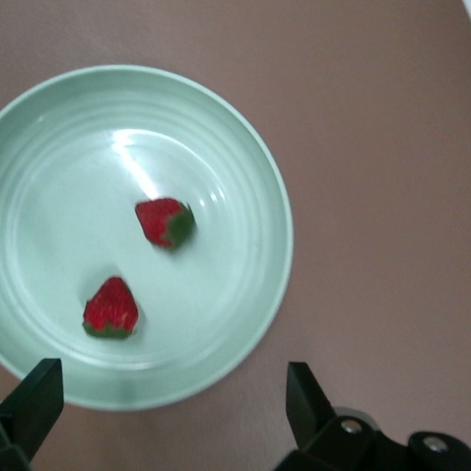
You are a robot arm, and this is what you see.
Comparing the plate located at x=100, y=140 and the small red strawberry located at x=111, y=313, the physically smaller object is the small red strawberry.
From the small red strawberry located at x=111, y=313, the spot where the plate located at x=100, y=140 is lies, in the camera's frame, 0.011 meters to the left, 0.104 meters up and 0.020 meters forward.
